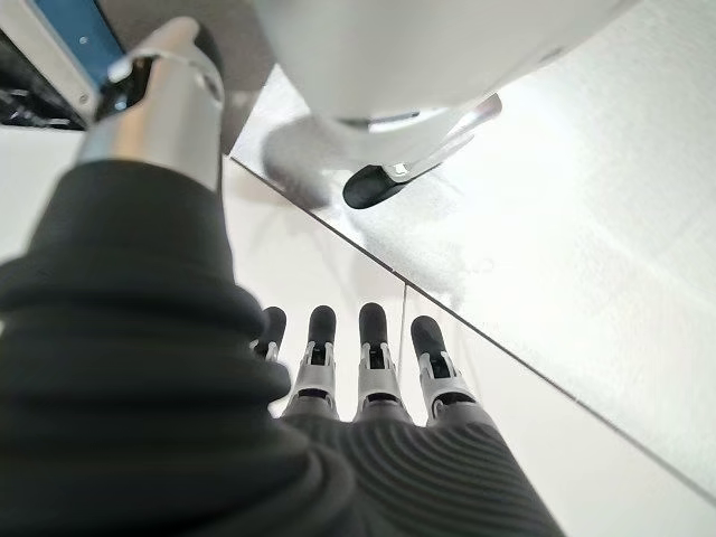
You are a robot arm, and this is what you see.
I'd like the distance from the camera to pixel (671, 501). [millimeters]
488 millimeters

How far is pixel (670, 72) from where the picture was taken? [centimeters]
51.3 centimeters

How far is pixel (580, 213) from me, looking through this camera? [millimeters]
579 millimeters

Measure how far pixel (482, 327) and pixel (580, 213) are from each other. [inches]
9.8 inches

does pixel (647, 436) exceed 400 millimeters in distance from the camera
Yes

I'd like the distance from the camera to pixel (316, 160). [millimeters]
634 millimeters

